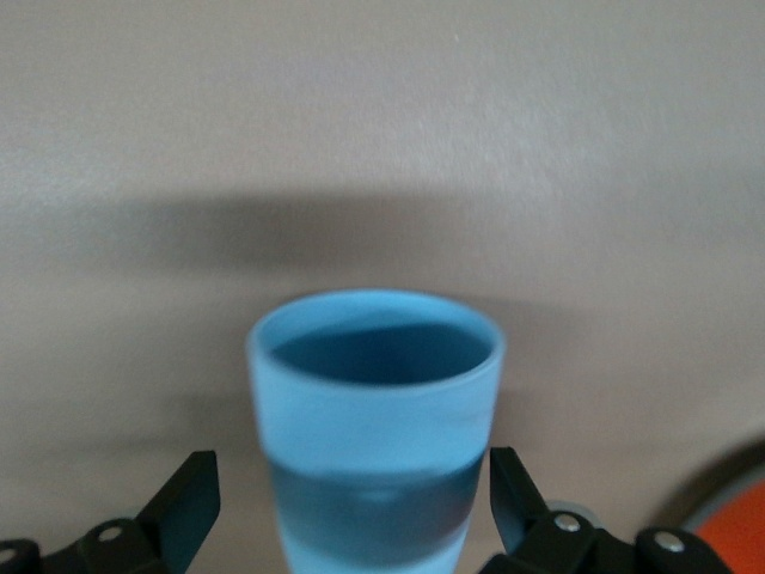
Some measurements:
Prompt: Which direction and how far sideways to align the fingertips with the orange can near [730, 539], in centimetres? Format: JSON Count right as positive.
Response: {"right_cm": 14}

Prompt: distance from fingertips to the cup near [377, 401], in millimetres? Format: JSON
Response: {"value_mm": 60}

